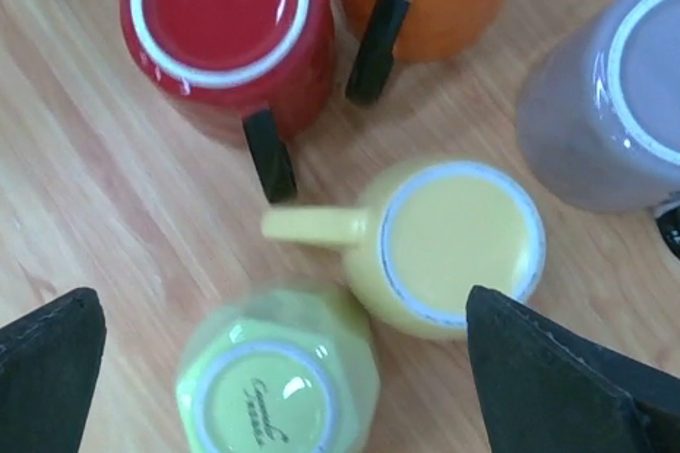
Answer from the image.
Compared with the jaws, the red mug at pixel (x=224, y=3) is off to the left.
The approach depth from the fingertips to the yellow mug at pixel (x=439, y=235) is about 5.4 cm.
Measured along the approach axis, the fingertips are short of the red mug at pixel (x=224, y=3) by 14.0 cm.
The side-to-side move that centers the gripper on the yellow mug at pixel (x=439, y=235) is 5.8 cm right.
